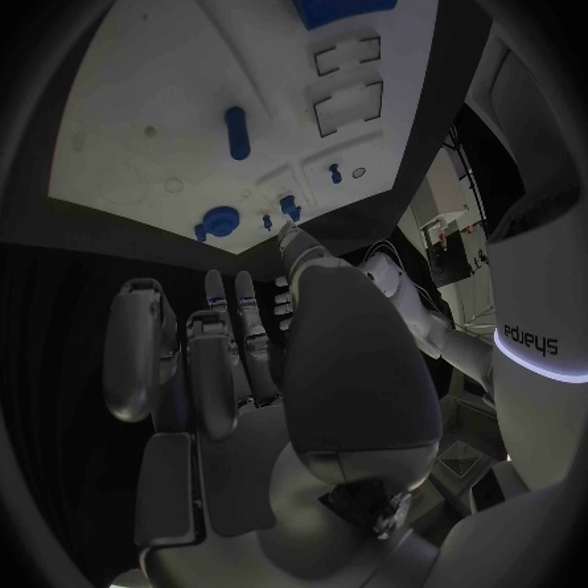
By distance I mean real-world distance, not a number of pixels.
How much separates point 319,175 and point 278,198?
0.070m

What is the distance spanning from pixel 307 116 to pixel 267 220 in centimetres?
15.8

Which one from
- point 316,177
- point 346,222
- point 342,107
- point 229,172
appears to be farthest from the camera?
point 346,222

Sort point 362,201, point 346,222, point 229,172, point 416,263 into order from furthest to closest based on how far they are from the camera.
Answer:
point 416,263 → point 346,222 → point 362,201 → point 229,172

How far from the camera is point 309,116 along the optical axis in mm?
148

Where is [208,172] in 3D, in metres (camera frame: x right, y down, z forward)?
(-0.092, -0.107, 0.163)

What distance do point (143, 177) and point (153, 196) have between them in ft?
0.105

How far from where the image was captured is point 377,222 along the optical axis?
1.625ft

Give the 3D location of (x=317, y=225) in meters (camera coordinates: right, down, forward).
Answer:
(0.057, -0.131, 0.411)

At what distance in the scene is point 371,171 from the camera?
0.243 meters

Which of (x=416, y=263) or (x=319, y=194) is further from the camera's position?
(x=416, y=263)

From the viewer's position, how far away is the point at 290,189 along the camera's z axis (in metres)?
0.250

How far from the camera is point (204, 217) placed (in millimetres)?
242

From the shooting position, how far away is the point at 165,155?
117mm

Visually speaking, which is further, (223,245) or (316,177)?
(223,245)

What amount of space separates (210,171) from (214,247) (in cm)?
20.6

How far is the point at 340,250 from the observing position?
2.199ft

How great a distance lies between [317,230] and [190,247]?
0.298 m

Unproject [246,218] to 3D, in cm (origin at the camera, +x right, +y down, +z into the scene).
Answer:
(-8.1, -10.4, 28.9)

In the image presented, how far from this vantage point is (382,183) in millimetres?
290

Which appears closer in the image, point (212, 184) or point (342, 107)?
point (342, 107)

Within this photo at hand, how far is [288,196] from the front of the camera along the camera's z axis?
262 millimetres

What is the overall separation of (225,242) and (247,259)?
0.454 ft
